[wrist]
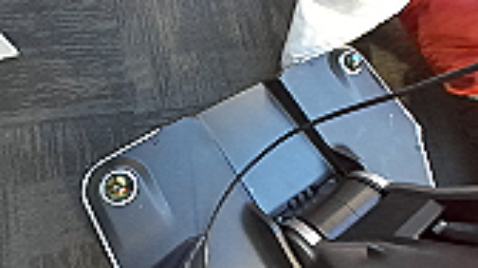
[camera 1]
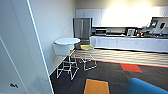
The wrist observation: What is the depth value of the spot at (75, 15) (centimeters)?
Maybe 68.7 centimetres.
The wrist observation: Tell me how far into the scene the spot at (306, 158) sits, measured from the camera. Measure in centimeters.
Maybe 51.0 centimetres.
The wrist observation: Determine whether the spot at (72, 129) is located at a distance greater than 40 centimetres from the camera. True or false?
True.
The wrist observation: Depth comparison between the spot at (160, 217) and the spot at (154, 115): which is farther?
The spot at (154, 115), I'd say.
